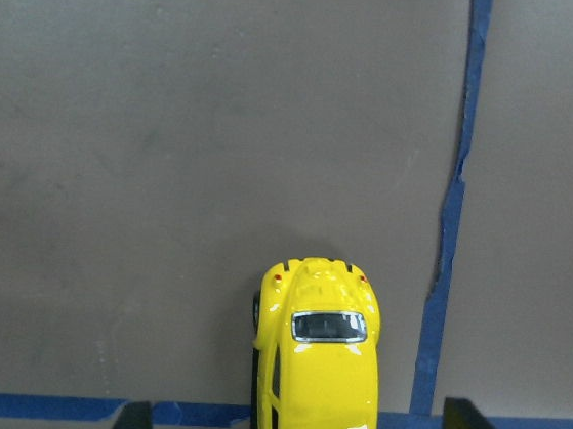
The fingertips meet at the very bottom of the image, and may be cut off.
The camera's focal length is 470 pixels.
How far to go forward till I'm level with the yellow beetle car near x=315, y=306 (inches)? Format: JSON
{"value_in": 0.4}
